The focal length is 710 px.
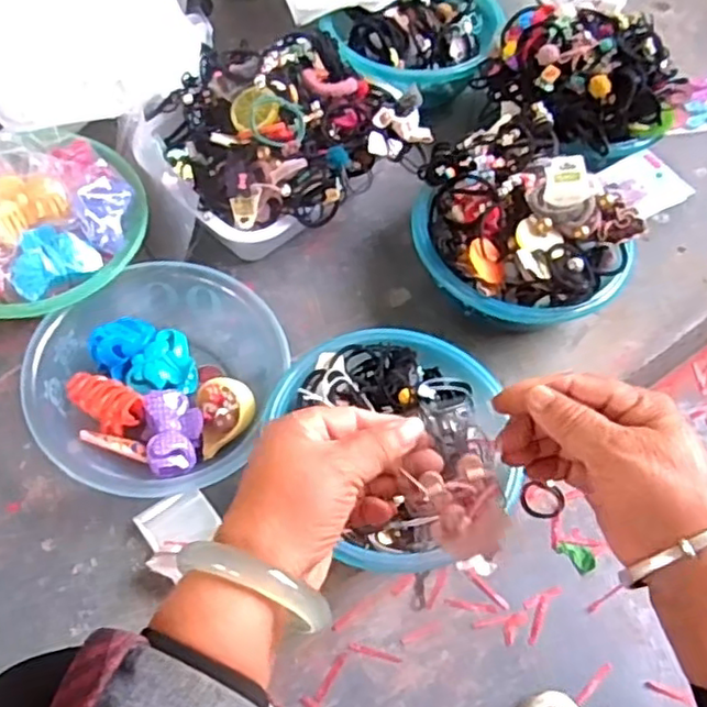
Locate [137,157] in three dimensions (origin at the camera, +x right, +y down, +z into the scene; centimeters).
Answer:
(-23.0, -20.7, 75.8)

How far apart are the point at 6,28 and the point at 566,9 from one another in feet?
2.10

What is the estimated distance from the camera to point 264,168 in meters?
0.73

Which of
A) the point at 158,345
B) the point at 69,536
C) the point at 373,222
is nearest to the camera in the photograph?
the point at 69,536

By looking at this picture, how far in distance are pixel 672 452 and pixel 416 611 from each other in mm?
536

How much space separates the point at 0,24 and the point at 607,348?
0.78m

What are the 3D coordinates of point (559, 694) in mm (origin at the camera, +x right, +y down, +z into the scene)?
(215, 358, 741)

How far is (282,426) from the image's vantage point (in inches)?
13.76

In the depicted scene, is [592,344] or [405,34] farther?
[405,34]

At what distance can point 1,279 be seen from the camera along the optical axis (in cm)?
66.9

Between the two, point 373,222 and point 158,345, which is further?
point 373,222

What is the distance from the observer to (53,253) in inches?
26.62

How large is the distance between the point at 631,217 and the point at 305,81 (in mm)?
364

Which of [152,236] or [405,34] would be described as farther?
[405,34]

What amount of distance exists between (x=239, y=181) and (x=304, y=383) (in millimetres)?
226

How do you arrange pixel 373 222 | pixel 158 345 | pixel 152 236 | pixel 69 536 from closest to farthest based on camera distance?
pixel 69 536 < pixel 158 345 < pixel 152 236 < pixel 373 222

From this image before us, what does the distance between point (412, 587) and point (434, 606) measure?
0.03 meters

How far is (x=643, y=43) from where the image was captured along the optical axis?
0.84 m

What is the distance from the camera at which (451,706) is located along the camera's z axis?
0.76 metres

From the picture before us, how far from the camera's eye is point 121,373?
681mm

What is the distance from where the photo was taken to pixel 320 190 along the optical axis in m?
0.73

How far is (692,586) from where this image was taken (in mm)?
319

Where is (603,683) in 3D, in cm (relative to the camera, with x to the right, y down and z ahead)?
(27.0, 35.9, 77.2)
